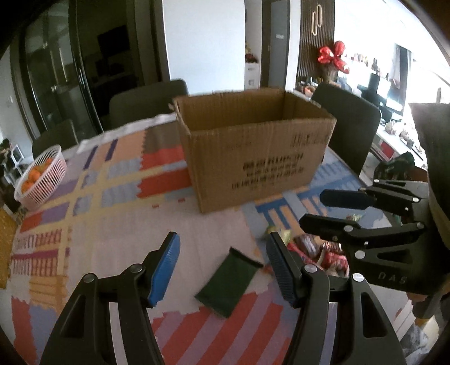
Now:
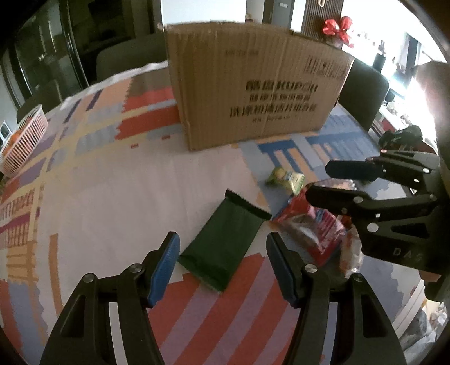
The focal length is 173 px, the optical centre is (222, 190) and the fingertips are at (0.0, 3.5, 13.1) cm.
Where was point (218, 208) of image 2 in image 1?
[224, 261]
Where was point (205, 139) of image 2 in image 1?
[213, 206]
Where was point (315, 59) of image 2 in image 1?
[299, 134]
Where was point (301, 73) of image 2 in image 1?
[288, 148]
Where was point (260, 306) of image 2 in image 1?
[256, 327]
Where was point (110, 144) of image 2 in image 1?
[134, 201]
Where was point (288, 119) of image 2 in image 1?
[280, 183]
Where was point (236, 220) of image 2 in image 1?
[237, 269]
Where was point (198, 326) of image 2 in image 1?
[209, 343]
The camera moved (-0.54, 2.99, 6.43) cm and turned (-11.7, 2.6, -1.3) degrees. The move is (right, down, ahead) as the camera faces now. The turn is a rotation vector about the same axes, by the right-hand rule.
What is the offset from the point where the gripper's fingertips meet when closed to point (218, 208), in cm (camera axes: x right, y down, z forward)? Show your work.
Same point in image 1: (224, 261)
Lens distortion: too large to triangulate
Depth by eye ≈ 16.8 cm
Right of the camera = (x - centre x) · depth / focal length = (218 - 222) · 16.8 / 173 = -0.4 cm
Down from the camera = (y - centre y) · depth / focal length = (208 - 190) · 16.8 / 173 = 1.7 cm
From the fingertips = (right, down, depth) - fingertips = (-0.4, 1.7, 16.8) - (0.0, 3.5, 13.1) = (-0.4, -1.8, 3.7) cm
Between the fingers? no
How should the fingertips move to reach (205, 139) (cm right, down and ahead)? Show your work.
Same point in image 1: (213, 206)
Lens distortion: small
Corrected for the turn = (213, 206) rotated by (11.7, -2.6, 1.3) degrees = (205, 170)
Shift in y = 170 - 139 = 31 px
Pixels from centre = 170 - 190 = -20 px
Depth = (focal length · move down - pixels from centre · move ahead) / shift = (173 · 2.99 - (-20) · 6.43) / 31 = (517.27 - (-128.6)) / 31 = 645.87 / 31 = 20.8 cm
Right of the camera ≈ -2.2 cm
Down from the camera ≈ -6.4 cm
From the fingertips = (right, down, depth) - fingertips = (-2.2, -6.4, 20.8) - (0.0, 3.5, 13.1) = (-2.2, -9.9, 7.7) cm
Between the fingers? no
